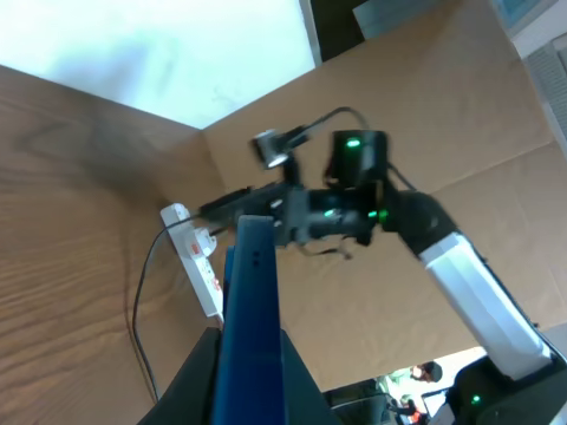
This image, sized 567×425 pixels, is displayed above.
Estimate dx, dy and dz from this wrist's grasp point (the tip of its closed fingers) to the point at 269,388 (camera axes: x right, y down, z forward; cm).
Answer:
(0.7, -0.4, -2.9)

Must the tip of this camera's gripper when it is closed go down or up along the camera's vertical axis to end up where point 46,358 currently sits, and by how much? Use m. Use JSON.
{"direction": "down", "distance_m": 0.103}

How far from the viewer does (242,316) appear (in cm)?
8.2

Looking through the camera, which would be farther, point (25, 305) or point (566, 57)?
point (566, 57)

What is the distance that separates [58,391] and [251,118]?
2.821 ft

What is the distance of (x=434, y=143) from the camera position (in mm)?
988

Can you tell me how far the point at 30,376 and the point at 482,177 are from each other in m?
0.990

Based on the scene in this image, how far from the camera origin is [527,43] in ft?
9.375

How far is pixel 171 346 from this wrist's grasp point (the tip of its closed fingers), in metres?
0.497

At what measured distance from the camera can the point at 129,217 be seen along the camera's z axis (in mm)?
574

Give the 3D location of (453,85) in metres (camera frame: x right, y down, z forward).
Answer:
(0.409, -0.309, 0.968)

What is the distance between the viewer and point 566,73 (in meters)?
3.128

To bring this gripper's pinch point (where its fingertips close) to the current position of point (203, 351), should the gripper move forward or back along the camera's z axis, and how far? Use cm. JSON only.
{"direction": "back", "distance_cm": 1.7}

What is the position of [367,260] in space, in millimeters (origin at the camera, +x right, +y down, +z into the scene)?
(223, 128, 1052)

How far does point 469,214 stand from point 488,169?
0.116 m

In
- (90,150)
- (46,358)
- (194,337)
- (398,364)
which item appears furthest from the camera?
(398,364)

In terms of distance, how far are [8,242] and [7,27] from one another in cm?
23.9

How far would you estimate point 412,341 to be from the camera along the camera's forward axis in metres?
1.048

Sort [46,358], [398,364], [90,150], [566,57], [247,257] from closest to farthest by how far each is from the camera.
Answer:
[247,257]
[46,358]
[90,150]
[398,364]
[566,57]

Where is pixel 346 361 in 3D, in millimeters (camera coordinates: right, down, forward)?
(174, 417, 1088)

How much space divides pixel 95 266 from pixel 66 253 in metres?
0.045

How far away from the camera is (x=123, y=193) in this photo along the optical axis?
1.927 ft

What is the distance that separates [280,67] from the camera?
91.8 cm

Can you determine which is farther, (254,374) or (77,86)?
(77,86)

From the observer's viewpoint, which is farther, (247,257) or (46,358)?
(46,358)

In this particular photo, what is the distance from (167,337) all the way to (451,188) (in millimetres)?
775

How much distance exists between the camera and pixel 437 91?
97.5 centimetres
